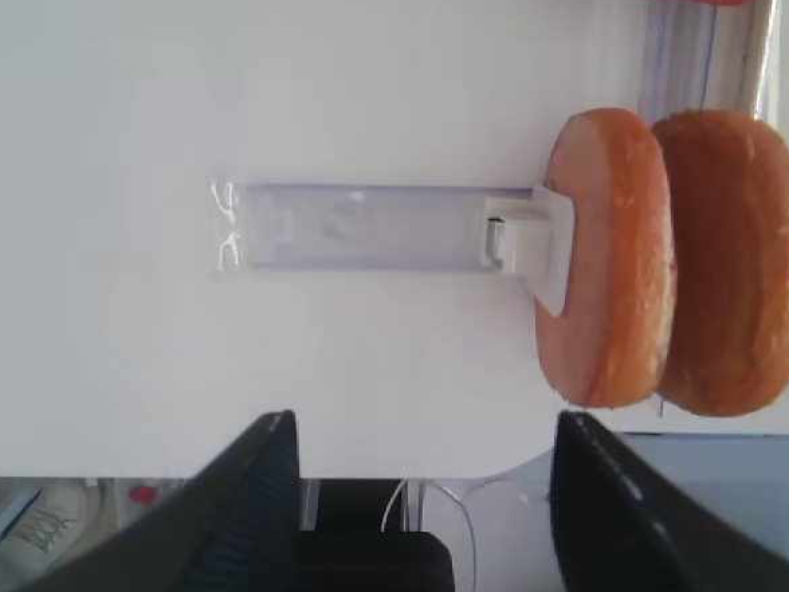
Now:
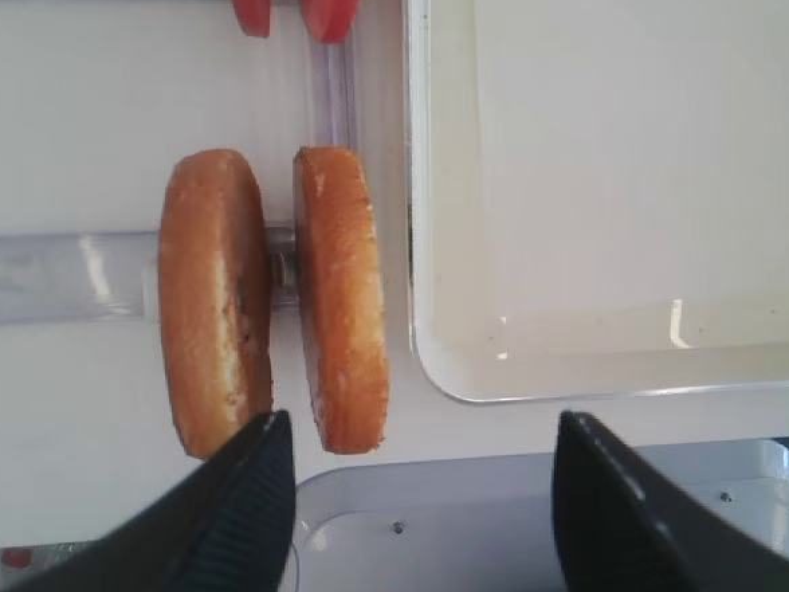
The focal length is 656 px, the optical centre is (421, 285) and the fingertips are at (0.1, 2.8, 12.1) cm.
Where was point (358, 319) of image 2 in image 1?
out of view
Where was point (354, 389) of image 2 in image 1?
[781, 353]
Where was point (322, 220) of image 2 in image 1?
[759, 183]
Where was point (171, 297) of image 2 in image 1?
[626, 249]
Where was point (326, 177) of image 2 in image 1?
[754, 141]
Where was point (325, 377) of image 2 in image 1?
[754, 339]
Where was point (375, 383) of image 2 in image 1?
out of view
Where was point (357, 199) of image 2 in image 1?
out of view
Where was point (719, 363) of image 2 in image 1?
out of view
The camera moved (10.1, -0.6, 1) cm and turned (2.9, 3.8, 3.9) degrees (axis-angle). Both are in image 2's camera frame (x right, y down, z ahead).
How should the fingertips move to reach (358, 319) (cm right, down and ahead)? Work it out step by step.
Same point in image 1: out of view, so can't triangulate
Depth ≈ 16.4 cm
Right of the camera = (x - centre x) · depth / focal length = (358 - 421) · 16.4 / 656 = -1.6 cm
Down from the camera = (y - centre y) · depth / focal length = (319 - 285) · 16.4 / 656 = 0.8 cm
From the fingertips = (right, down, depth) - fingertips = (-1.6, 0.8, 16.4) - (0.1, 2.8, 12.1) = (-1.7, -2.0, 4.3) cm
Would the fingertips close on that exact spot? no
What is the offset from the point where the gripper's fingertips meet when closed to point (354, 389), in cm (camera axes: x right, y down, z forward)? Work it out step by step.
Same point in image 1: (781, 353)
Lens distortion: small
Corrected for the turn = (781, 353) rotated by (-2.9, -3.8, -3.9) degrees = (733, 361)
Parallax in x = 733 - 354 = 379 px
Pixels from centre = 733 - 421 = 312 px
Depth = (focal length · move right - pixels from centre · move ahead) / parallax = (656 · 10.1 - 312 · 1) / 379 = (6625.6 - 312) / 379 = 6313.6 / 379 = 16.7 cm
Right of the camera = (x - centre x) · depth / focal length = (354 - 421) · 16.7 / 656 = -1.7 cm
Down from the camera = (y - centre y) · depth / focal length = (389 - 285) · 16.7 / 656 = 2.6 cm
From the fingertips = (right, down, depth) - fingertips = (-1.7, 2.6, 16.7) - (0.1, 2.8, 12.1) = (-1.8, -0.2, 4.6) cm
Would the fingertips close on that exact spot? no
